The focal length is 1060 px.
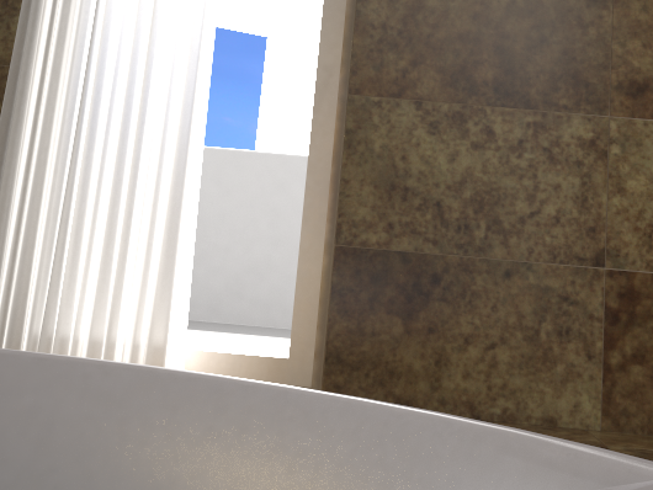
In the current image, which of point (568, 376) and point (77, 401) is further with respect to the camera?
point (568, 376)

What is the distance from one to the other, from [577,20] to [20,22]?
1.36 meters

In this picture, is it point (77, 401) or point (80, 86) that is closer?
point (77, 401)

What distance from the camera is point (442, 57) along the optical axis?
2571 millimetres

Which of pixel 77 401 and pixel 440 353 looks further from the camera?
pixel 440 353

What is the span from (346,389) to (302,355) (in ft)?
0.53

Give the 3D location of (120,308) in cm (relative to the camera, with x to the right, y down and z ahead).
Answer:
(-47, 14, 255)

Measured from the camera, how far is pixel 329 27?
2.68m

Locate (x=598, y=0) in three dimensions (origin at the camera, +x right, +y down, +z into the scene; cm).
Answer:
(67, -59, 256)

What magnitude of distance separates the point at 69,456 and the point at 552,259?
1.62 meters

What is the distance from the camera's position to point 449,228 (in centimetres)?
257

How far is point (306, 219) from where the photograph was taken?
2.68 meters

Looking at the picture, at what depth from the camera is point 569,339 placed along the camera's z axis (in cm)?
256

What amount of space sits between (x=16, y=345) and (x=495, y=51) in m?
1.30

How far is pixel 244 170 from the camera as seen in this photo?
5.17m

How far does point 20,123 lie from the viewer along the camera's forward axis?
2.55 metres

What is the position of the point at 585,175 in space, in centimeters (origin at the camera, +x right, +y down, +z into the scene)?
(62, -16, 256)

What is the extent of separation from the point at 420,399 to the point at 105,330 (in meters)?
0.73

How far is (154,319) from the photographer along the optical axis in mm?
2528

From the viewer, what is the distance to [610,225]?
2.56 metres

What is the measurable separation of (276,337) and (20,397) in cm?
343
